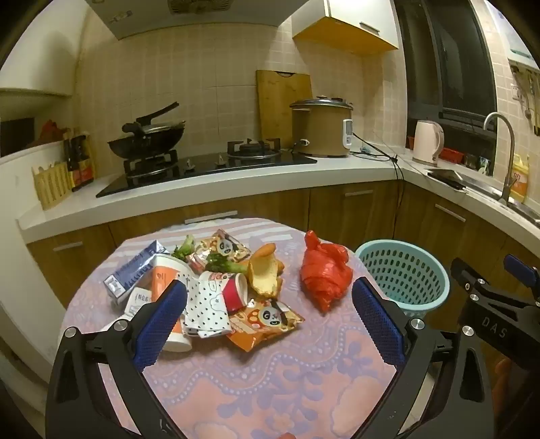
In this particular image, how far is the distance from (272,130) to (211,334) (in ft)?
3.251

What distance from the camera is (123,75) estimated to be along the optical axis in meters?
0.631

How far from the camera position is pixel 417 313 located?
31.2 centimetres

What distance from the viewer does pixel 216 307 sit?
243 millimetres

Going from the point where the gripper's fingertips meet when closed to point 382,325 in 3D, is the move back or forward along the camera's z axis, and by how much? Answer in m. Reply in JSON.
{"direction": "back", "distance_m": 0.058}

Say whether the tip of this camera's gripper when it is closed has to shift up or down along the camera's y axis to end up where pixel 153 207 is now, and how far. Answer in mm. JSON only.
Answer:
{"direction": "up", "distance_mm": 76}

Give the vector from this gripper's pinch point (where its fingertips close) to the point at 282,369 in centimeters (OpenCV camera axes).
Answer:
(1.6, 13.9, 7.3)

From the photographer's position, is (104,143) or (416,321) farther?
(104,143)

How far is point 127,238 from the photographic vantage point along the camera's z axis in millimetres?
471

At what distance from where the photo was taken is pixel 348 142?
0.754 meters

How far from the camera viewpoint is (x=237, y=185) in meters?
0.513

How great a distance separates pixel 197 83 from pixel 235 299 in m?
1.010

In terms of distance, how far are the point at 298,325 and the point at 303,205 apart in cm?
42.0

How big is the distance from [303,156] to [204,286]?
62.1cm

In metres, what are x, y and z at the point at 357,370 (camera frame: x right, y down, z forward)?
(0.107, 0.179, 0.190)

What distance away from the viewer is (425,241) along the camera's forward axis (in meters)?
0.655

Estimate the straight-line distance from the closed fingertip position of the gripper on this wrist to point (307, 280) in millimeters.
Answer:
184

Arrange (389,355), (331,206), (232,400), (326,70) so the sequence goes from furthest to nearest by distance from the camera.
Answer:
(326,70) > (331,206) > (232,400) > (389,355)

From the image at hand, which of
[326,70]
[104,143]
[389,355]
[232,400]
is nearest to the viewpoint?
[389,355]

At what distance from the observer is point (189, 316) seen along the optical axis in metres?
0.204

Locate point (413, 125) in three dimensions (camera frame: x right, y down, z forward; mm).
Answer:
(1006, -688, 1074)

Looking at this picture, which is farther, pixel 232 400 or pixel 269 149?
pixel 269 149

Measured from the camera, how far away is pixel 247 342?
20.5 cm

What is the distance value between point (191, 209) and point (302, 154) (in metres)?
0.498

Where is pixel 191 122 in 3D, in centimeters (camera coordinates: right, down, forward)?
(-39.0, -50.0, 88.9)

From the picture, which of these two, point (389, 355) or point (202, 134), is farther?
point (202, 134)

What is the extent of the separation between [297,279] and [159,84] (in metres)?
1.050
